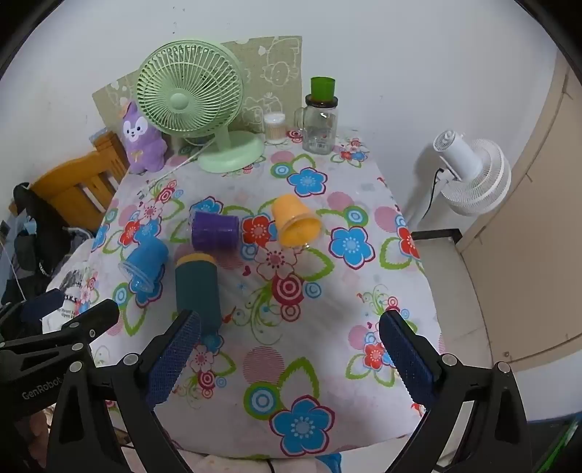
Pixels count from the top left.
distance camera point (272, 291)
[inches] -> 13 in
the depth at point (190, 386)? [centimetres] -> 26 cm
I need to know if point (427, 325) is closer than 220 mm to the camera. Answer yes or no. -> no
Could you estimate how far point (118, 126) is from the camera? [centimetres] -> 45 cm
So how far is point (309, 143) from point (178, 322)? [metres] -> 0.50 m
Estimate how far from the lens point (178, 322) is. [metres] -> 0.09 m
